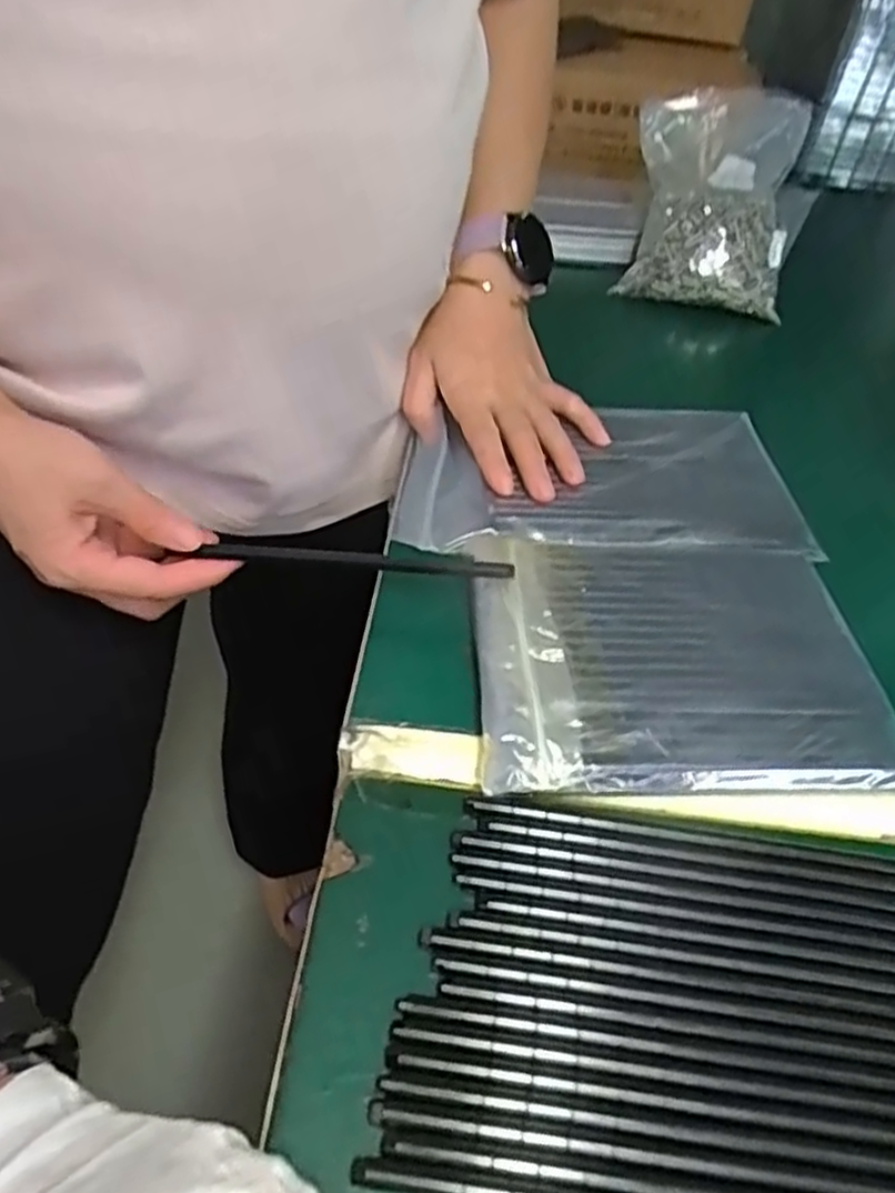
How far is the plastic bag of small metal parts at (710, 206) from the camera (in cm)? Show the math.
Edge pixels: (730, 90), (695, 305)
Actual size ≈ 19.1 cm
Size in the image = √((730 − 695)² + (305 − 90)²) = 218 px
Focal length ≈ 830 px
Distance from the camera = focal length × actual size ÷ size in the image = 830 × 19.1 ÷ 218 = 72.7 cm
